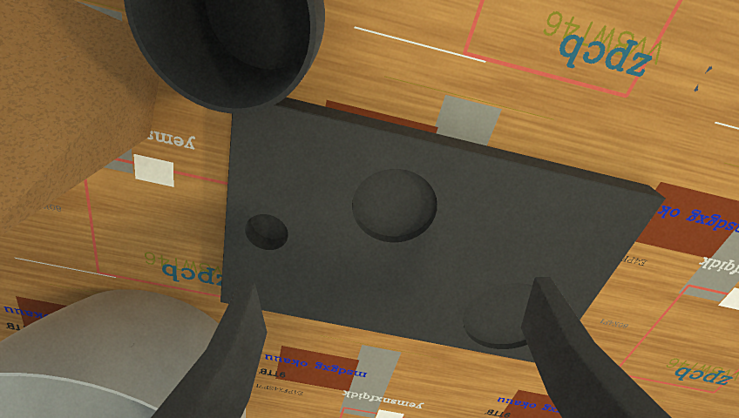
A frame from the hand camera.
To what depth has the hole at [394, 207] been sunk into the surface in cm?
Roughly 0.6 cm.
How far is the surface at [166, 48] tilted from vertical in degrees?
Roughly 1 degree.
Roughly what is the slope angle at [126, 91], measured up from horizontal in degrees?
Roughly 90 degrees.
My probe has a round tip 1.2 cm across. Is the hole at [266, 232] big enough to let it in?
Yes.
